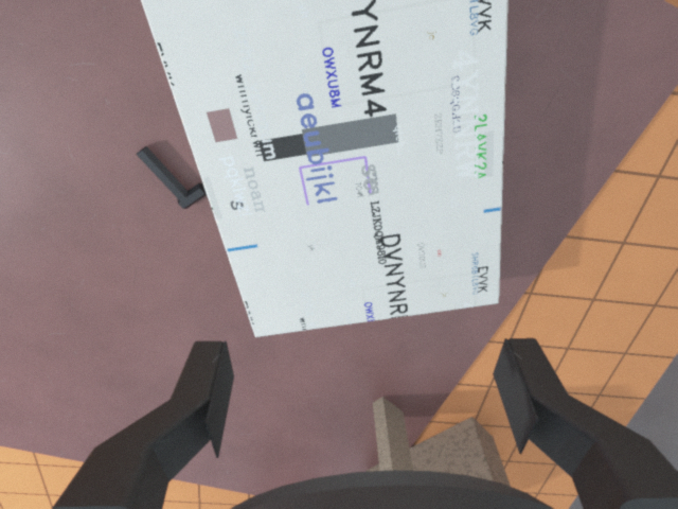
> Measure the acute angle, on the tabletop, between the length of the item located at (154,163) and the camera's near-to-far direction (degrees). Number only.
31
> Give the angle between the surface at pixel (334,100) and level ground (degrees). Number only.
0
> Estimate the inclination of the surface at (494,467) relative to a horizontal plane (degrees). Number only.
89
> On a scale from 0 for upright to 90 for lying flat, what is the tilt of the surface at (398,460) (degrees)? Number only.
0
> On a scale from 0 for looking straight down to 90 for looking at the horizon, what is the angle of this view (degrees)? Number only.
32
